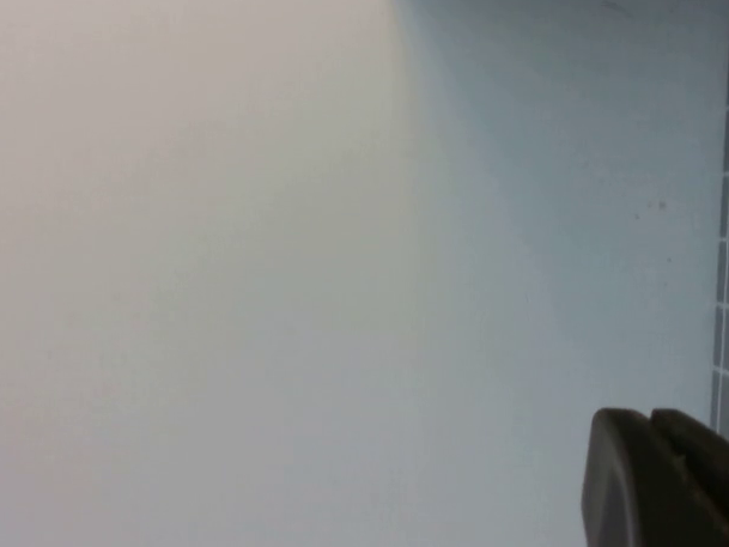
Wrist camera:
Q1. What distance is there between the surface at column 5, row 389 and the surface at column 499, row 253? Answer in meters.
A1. about 0.37 meters

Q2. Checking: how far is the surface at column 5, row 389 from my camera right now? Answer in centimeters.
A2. about 51 centimeters

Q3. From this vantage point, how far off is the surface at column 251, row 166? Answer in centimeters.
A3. about 52 centimeters

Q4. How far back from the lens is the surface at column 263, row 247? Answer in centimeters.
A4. about 52 centimeters

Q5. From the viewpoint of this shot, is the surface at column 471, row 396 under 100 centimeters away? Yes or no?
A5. yes

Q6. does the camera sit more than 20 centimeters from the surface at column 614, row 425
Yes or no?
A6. no

